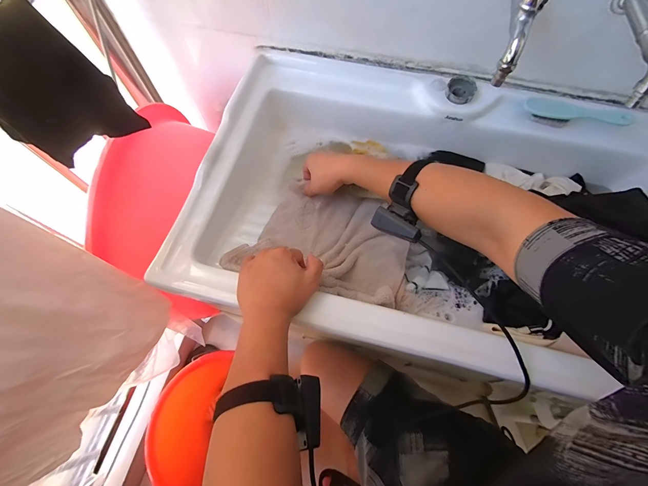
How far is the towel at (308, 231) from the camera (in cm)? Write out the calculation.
Opposite edges: (221, 257), (399, 298)
Actual size ~ 31.6 cm
Apparent size = sqrt((399 - 221)**2 + (298 - 257)**2) = 183 px
Focal length ~ 290 px
Distance from the camera = focal length * actual size / apparent size = 290 * 31.6 / 183 = 50.1 cm
